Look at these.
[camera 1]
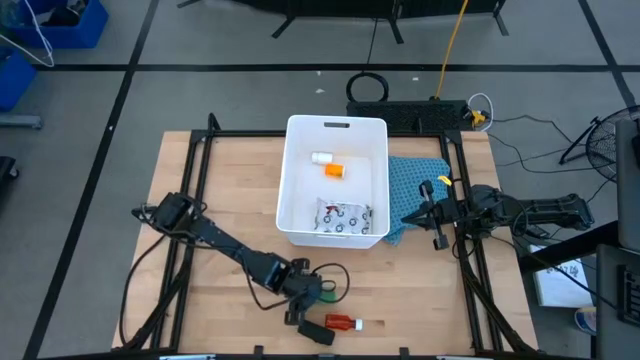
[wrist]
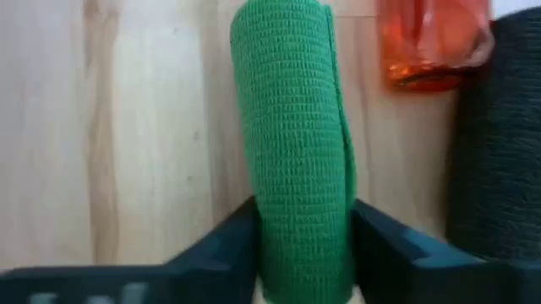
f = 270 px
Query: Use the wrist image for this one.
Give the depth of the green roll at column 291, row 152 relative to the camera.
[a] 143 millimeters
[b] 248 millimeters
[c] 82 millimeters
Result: [c] 82 millimeters
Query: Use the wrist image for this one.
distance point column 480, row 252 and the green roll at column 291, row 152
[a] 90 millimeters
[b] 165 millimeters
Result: [a] 90 millimeters
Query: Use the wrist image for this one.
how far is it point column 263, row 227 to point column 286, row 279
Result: 17 millimeters
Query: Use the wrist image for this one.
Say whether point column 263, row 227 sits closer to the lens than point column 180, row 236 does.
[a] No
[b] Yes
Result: [b] Yes
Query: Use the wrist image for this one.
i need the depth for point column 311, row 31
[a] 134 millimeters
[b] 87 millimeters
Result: [b] 87 millimeters
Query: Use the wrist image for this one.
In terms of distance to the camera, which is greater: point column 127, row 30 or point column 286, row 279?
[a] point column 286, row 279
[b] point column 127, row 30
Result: [b] point column 127, row 30
